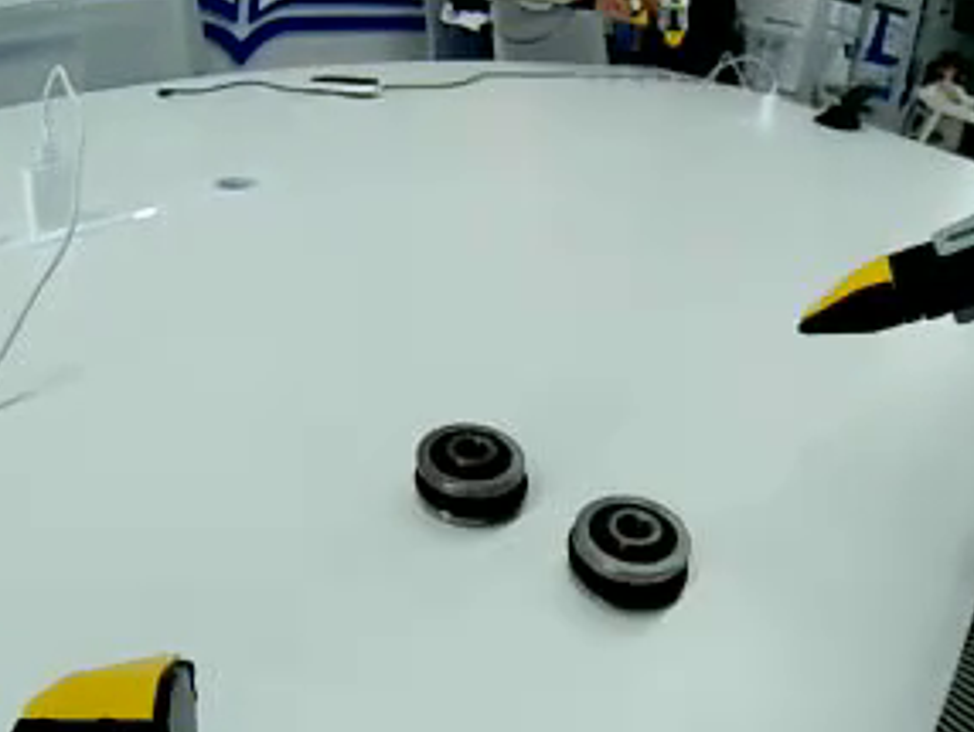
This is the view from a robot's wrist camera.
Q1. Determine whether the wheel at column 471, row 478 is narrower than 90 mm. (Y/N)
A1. Y.

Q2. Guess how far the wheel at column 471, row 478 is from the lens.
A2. It's roughly 25.9 cm from the lens.

